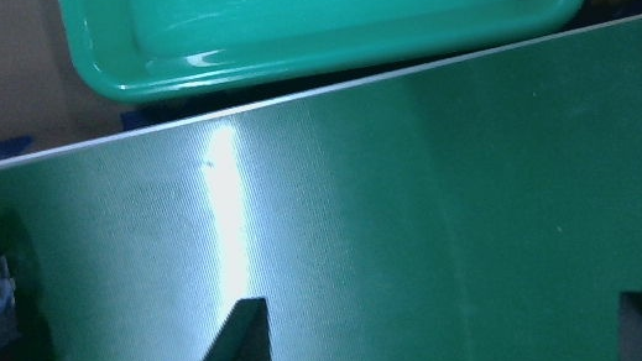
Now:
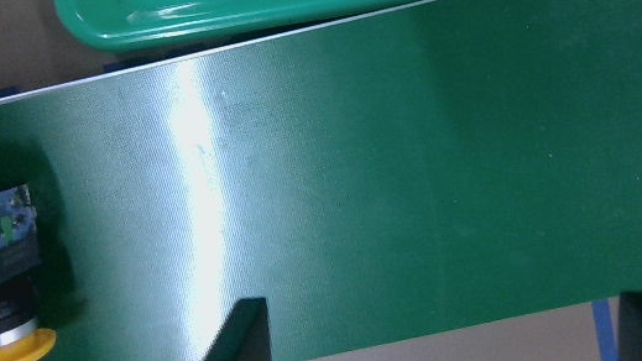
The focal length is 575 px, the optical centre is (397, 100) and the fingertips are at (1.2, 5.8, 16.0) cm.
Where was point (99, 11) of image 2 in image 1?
[117, 60]
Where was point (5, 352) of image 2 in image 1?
out of view
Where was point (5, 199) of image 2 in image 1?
out of view
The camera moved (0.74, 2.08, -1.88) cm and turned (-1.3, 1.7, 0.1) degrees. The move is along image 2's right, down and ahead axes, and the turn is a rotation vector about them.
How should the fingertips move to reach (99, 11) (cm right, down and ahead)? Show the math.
In image 1: (117, 60)
Lens distortion: small
Without the rotation = (117, 60) rotated by (1.3, -1.7, -0.1) degrees = (95, 47)
Disparity in y = 47 - 11 = 36 px
Pixels from centre = 47 - 100 = -53 px
Depth = (focal length · move down - pixels from centre · move ahead) / disparity = (575 · 2.08 - (-53) · (-1.88)) / 36 = (1196 - 99.64) / 36 = 1096.36 / 36 = 30.5 cm
Right of the camera = (x - centre x) · depth / focal length = (99 - 397) · 30.5 / 575 = -15.8 cm
Down from the camera = (y - centre y) · depth / focal length = (11 - 100) · 30.5 / 575 = -4.7 cm
Offset = (right, down, depth) - fingertips = (-15.8, -4.7, 30.5) - (1.2, 5.8, 16.0) = (-17.0, -10.5, 14.5) cm
Is that point where the fingertips would close? no
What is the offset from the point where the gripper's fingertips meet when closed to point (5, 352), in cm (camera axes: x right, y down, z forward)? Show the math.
In image 1: out of view, so can't triangulate
Depth by eye ≈ 23.4 cm
Right of the camera ≈ -16.1 cm
Down from the camera ≈ 10.4 cm
Offset = (right, down, depth) - fingertips = (-16.1, 10.4, 23.4) - (1.2, 5.8, 16.0) = (-17.3, 4.6, 7.4) cm
Is that point where the fingertips would close? no
